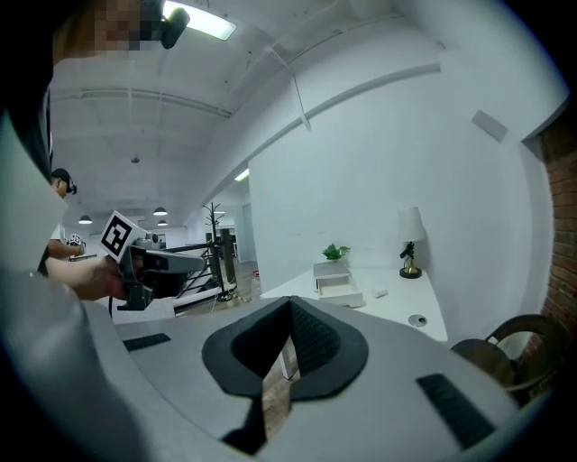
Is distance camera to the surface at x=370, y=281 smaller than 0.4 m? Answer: no
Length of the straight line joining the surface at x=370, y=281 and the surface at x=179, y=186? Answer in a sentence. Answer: Measured in 3D, the distance from the surface at x=370, y=281 to the surface at x=179, y=186 is 6.22 m.
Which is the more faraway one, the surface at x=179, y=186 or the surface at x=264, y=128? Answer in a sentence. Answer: Checking the surface at x=179, y=186 against the surface at x=264, y=128, the farther from the camera turns out to be the surface at x=179, y=186.
